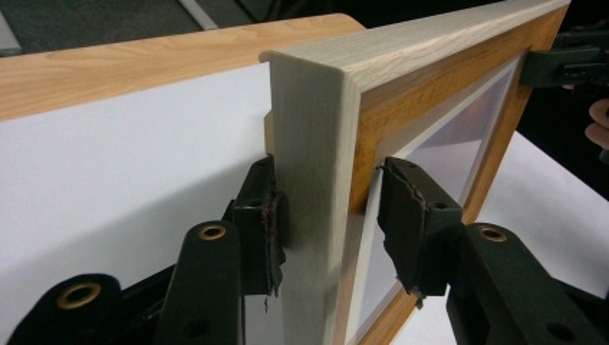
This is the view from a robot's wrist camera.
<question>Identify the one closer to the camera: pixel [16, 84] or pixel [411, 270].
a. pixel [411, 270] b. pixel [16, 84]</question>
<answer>a</answer>
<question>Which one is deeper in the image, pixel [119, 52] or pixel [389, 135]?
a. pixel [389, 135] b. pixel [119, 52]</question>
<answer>b</answer>
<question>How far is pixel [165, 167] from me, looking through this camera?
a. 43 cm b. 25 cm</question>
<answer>b</answer>
